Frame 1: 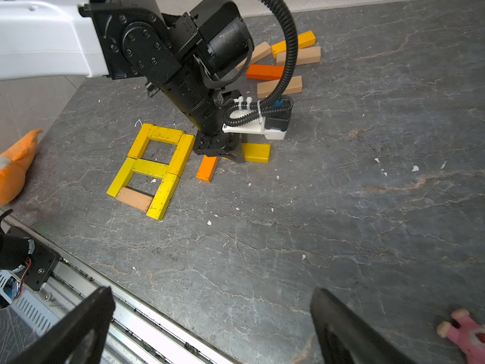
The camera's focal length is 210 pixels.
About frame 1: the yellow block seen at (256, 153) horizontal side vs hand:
right
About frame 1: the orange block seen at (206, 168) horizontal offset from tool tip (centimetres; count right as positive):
-2
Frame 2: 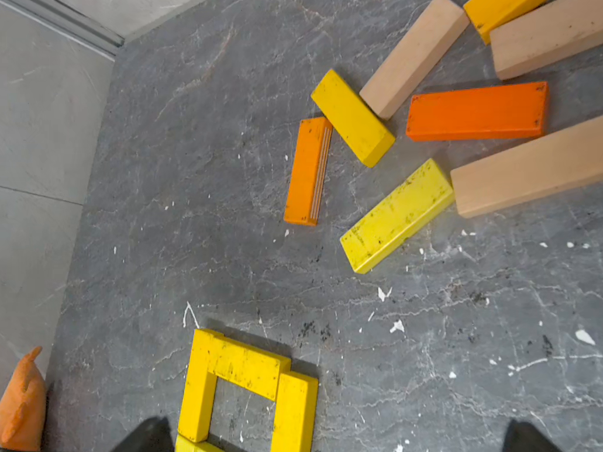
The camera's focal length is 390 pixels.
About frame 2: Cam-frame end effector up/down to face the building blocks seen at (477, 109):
up
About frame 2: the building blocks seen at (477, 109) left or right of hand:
right
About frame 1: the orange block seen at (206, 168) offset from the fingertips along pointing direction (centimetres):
31
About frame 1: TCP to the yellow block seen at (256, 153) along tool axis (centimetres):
30
